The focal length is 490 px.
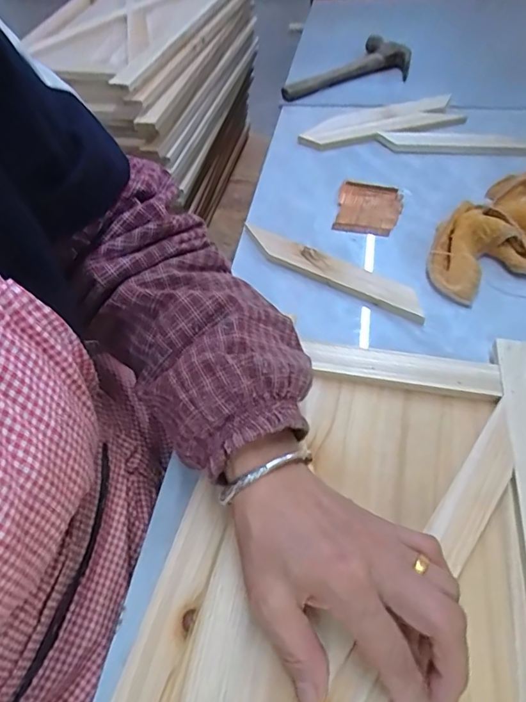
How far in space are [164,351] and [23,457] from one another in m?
0.105

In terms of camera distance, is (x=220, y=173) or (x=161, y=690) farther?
(x=220, y=173)

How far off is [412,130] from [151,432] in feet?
1.529

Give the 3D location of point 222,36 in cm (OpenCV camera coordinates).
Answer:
(-6.2, -48.0, 74.2)

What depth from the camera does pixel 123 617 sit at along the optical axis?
29.0 cm

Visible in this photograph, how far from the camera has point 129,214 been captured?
287 millimetres

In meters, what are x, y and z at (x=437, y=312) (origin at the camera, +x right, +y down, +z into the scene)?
(0.149, -0.033, 0.414)

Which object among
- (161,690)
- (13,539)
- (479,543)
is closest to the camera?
(13,539)

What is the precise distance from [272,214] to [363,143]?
162mm

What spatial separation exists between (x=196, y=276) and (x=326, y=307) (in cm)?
17.3

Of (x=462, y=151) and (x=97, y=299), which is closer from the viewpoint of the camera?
(x=97, y=299)

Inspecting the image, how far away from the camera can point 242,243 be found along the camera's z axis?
0.493 m

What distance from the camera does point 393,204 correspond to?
50.7 centimetres

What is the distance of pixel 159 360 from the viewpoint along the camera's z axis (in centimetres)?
28.5

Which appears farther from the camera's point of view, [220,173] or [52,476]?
[220,173]

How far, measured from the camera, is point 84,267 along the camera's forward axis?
0.927 ft

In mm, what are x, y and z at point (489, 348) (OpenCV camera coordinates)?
(178, -2, 383)

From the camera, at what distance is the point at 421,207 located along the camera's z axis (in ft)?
1.708

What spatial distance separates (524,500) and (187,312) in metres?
0.232

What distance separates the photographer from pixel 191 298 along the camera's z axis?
0.279 meters

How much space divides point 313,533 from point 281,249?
293 millimetres

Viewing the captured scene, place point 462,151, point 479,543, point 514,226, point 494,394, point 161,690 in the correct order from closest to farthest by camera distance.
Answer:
point 161,690
point 479,543
point 494,394
point 514,226
point 462,151

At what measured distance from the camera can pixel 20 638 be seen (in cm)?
25.0
